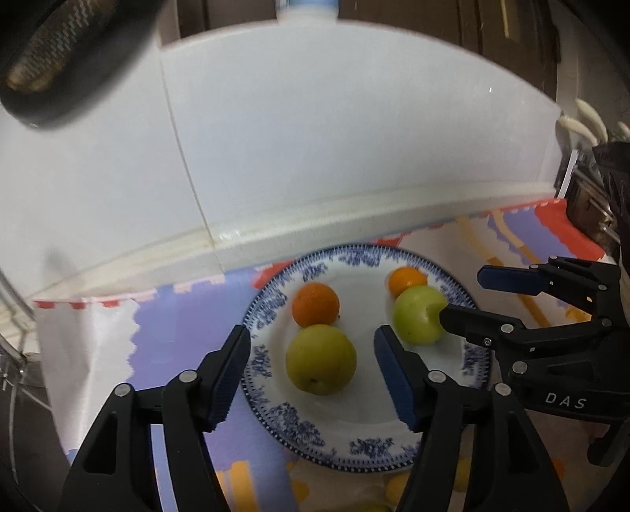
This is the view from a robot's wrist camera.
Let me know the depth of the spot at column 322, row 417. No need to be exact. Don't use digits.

Fifteen centimetres.

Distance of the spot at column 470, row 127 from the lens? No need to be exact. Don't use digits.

Twenty-two centimetres.

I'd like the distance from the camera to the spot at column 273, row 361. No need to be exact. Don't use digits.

Eighteen centimetres.

